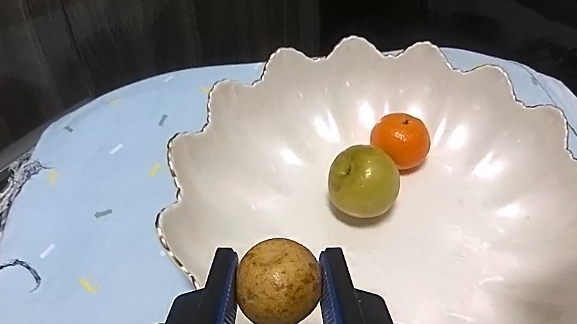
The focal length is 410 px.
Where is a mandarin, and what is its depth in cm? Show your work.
Location: (401, 141)
Endpoints: (380, 118), (425, 159)
Size in the image = √((425 - 380)² + (159 - 118)²) = 61 px
Physical size ≈ 4.6 cm
Depth = focal length × physical size / size in the image = 410 × 4.6 / 61 = 30.9 cm
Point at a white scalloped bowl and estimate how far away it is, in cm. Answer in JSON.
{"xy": [269, 131], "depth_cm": 30.6}
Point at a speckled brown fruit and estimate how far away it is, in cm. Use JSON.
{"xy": [279, 284], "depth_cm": 10.4}
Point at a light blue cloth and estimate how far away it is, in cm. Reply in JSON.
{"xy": [85, 210], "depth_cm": 29.3}
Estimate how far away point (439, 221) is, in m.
0.267
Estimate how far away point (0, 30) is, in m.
0.351
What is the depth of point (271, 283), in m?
0.105
